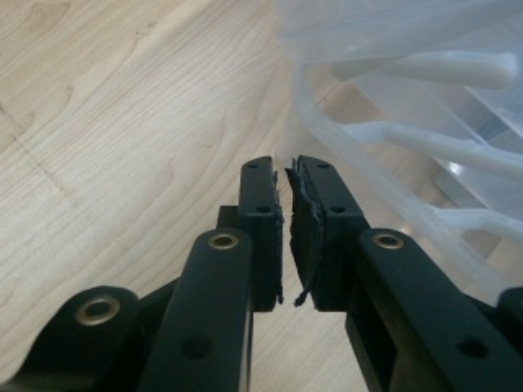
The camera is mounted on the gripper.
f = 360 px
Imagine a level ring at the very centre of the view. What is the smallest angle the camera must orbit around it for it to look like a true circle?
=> 16 deg.
